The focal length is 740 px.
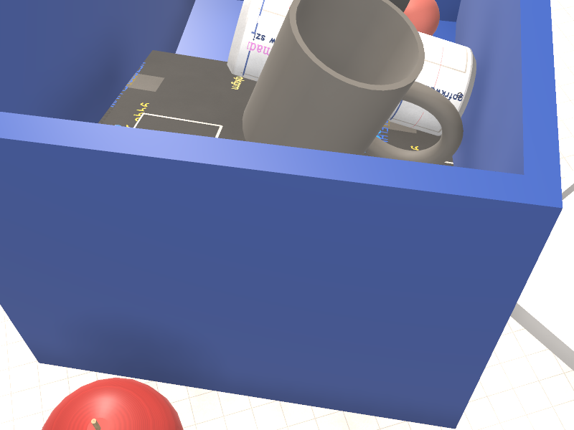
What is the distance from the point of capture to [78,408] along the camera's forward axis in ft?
1.237

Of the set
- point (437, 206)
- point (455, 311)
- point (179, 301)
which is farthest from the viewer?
point (179, 301)

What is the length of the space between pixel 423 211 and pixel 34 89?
0.728 ft

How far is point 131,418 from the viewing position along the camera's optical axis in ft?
1.225

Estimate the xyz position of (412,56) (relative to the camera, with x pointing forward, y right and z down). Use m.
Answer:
(0.346, 0.058, -0.074)

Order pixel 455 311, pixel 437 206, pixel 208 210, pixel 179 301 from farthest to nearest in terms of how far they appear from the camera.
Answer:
pixel 179 301
pixel 455 311
pixel 208 210
pixel 437 206

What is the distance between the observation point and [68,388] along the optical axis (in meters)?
0.458

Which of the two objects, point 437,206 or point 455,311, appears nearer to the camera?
point 437,206

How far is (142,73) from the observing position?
0.466 m

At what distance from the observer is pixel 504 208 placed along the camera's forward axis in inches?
10.52

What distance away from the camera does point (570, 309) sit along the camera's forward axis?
0.482 m

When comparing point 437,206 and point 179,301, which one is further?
point 179,301

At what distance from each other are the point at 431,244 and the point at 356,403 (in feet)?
0.567

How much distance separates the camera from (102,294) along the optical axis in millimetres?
376

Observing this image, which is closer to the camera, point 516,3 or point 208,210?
point 208,210

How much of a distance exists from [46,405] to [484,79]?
322 mm

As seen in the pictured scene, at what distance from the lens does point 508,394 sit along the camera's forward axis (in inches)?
17.79

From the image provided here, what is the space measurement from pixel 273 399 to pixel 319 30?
221 millimetres

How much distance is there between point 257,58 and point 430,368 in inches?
7.40

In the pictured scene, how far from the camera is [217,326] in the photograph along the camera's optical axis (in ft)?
1.258

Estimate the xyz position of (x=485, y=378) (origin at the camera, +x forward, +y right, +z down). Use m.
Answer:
(0.458, 0.122, 0.101)

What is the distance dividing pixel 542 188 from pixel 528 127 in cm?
3.0

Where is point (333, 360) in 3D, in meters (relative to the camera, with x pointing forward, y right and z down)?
(0.393, 0.025, 0.077)
